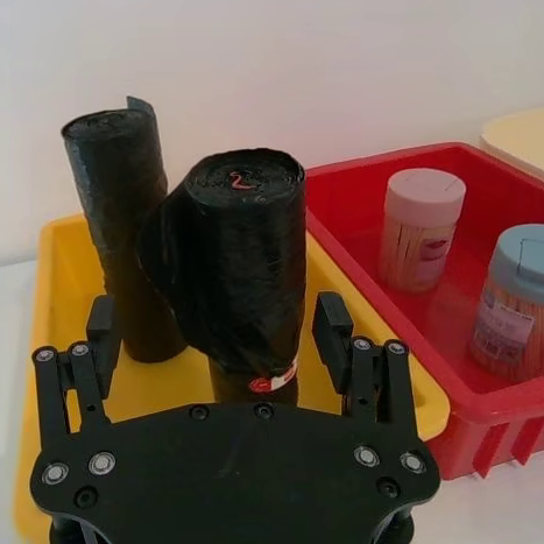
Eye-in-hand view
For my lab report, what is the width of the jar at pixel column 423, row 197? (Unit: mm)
That'd be about 44 mm.
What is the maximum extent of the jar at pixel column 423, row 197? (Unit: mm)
I'd say 88 mm.
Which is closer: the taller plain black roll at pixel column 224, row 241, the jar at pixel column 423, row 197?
The closer one is the taller plain black roll.
